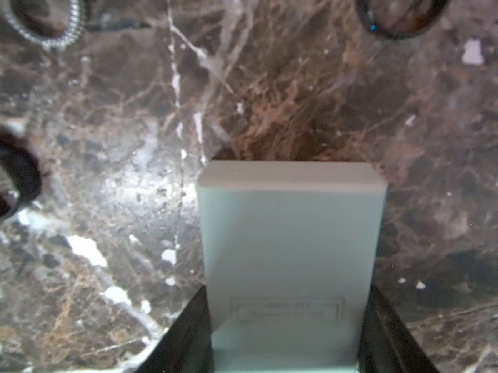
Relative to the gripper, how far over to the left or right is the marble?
1.7 cm left
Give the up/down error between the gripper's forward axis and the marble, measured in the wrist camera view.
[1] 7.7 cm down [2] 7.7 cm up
2
